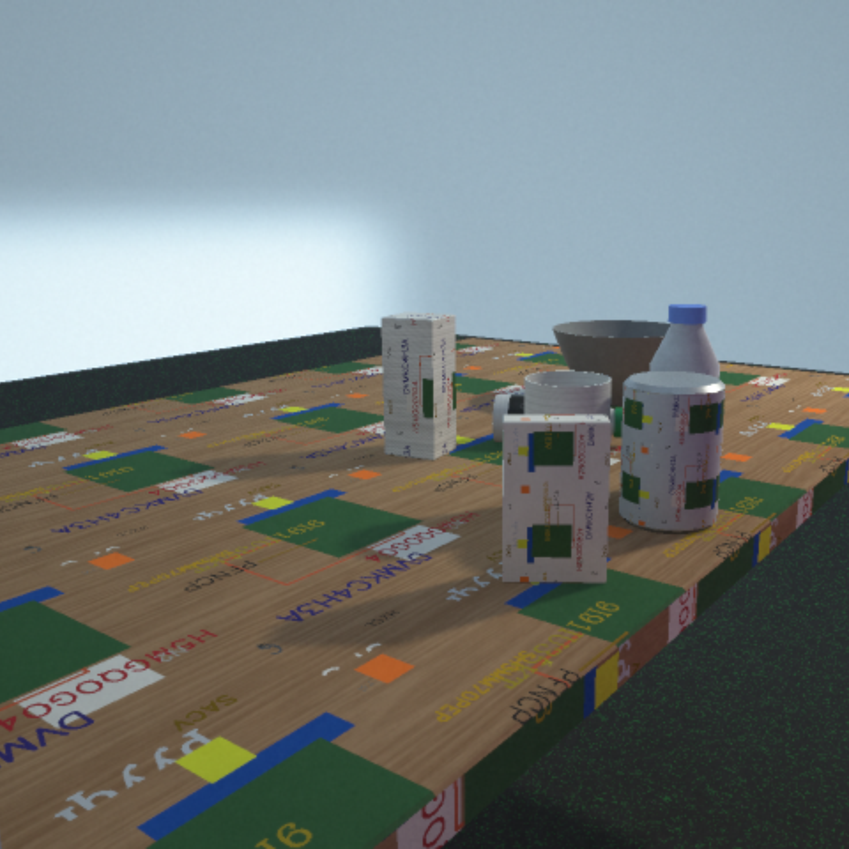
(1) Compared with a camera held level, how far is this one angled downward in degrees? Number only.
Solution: 14
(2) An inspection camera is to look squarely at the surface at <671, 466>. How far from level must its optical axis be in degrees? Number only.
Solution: 0
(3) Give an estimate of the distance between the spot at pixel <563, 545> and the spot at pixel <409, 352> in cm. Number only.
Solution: 32.9
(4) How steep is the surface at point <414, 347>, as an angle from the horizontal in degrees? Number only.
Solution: 90
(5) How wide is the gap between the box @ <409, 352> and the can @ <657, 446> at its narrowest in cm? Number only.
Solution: 21.4
